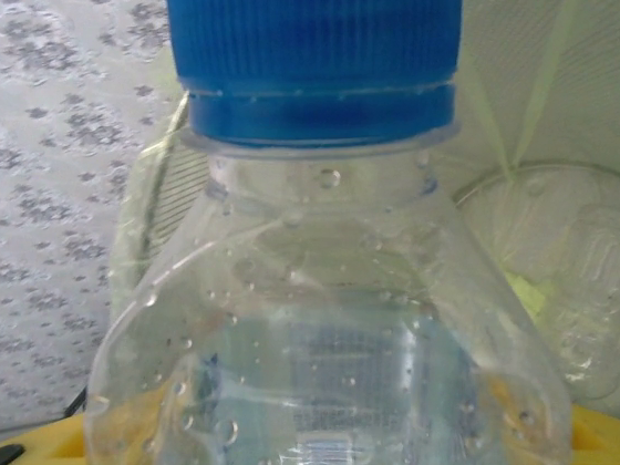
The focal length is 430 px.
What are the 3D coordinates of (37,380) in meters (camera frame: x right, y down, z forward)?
(-0.464, 0.252, 0.744)

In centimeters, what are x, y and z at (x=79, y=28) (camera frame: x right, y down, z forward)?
(-17.3, -15.3, 32.7)

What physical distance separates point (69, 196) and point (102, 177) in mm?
40

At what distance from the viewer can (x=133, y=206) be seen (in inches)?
8.49

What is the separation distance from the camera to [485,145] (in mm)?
314

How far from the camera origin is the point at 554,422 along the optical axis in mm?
70

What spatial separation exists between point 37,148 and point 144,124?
0.095 metres

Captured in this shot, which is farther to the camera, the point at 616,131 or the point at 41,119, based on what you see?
the point at 41,119

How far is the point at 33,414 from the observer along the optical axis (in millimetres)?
849

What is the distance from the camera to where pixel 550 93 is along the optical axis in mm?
232

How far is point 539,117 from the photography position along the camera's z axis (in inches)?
10.50

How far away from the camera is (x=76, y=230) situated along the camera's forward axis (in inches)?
19.57

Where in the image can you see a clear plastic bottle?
[322, 332]

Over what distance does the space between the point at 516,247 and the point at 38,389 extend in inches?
32.18

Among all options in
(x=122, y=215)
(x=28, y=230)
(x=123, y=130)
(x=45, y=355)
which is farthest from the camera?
(x=45, y=355)

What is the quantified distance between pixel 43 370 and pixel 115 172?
0.466 metres

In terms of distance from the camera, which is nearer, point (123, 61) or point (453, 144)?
point (453, 144)

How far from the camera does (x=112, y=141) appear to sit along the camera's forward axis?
419 millimetres

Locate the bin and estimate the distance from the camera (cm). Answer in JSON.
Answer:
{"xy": [588, 133], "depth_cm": 26.8}
